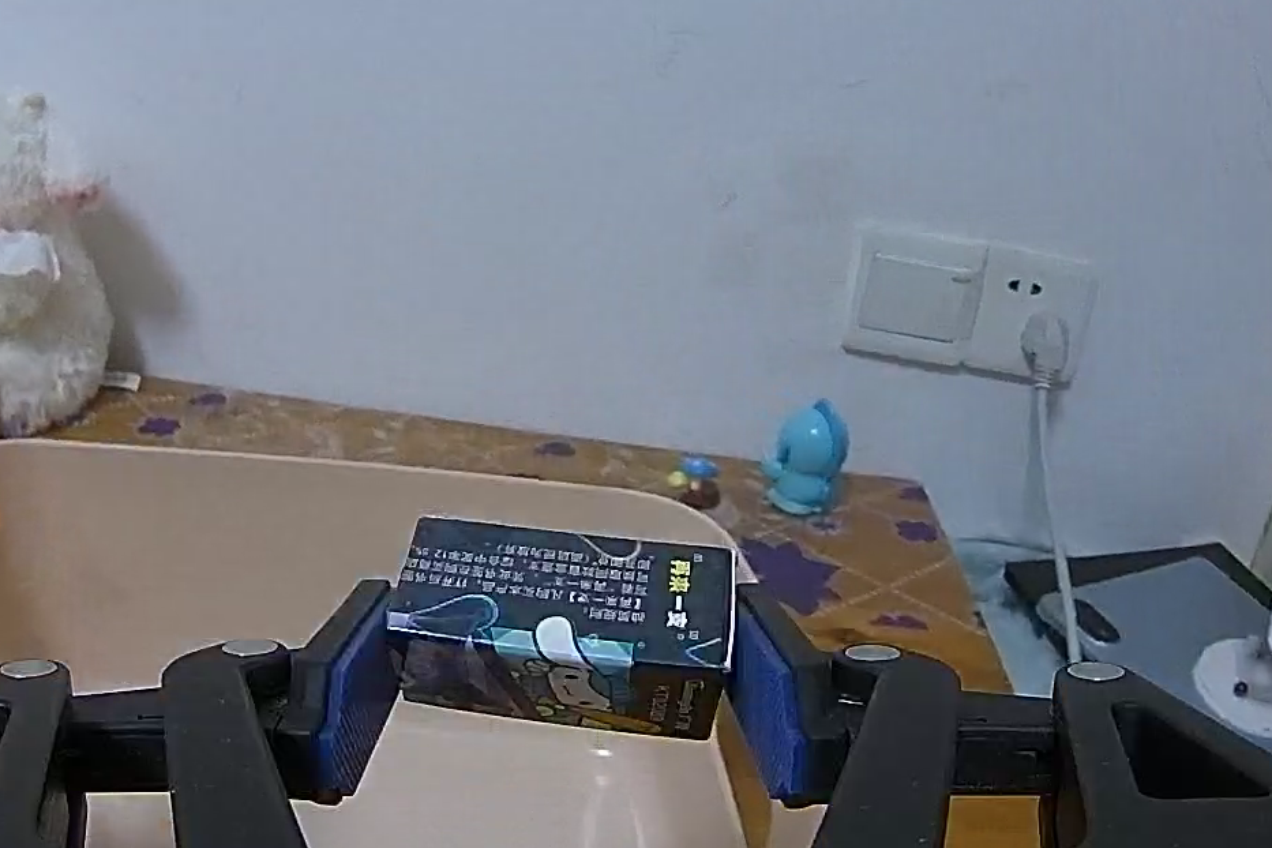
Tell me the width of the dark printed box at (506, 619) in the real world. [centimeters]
2.6
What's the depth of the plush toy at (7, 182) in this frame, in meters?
0.586
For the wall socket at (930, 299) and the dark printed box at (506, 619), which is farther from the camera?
wall socket
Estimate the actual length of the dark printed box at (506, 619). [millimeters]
44
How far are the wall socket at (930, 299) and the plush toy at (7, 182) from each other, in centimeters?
61.4
